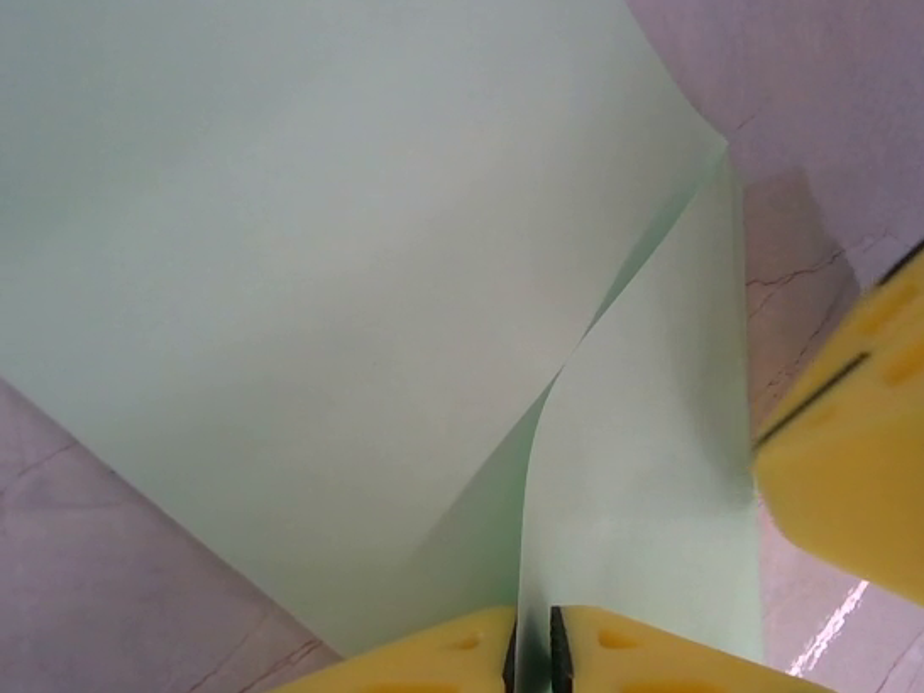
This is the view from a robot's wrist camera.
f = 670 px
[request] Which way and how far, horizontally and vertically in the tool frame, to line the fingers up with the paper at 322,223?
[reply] left 2.7 centimeters, up 5.4 centimeters
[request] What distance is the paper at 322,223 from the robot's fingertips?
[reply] 6.3 centimeters
